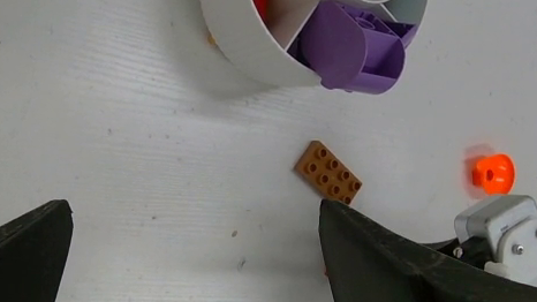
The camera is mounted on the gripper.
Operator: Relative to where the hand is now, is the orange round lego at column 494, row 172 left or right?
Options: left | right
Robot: right
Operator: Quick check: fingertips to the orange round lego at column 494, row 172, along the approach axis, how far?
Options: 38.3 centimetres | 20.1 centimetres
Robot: 20.1 centimetres
